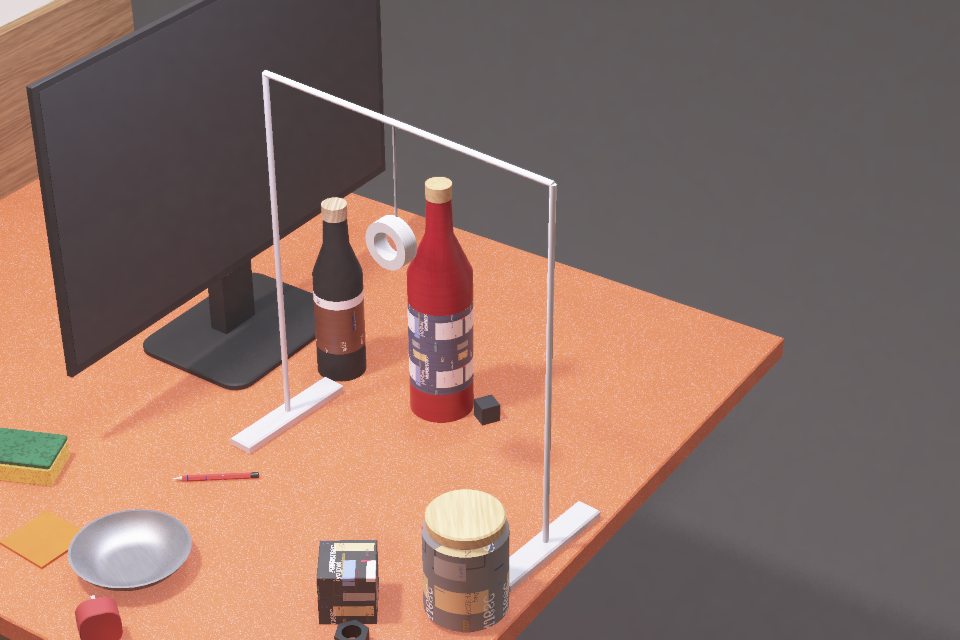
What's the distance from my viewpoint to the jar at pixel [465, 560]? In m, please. It's 1.96 m away.
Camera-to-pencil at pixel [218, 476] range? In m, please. I'd estimate 2.22 m.
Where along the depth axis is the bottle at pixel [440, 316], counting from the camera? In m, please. 2.24 m, roughly.
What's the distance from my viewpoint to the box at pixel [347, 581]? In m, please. The camera is 1.99 m from the box at pixel [347, 581].
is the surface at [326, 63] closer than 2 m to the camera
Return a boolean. False
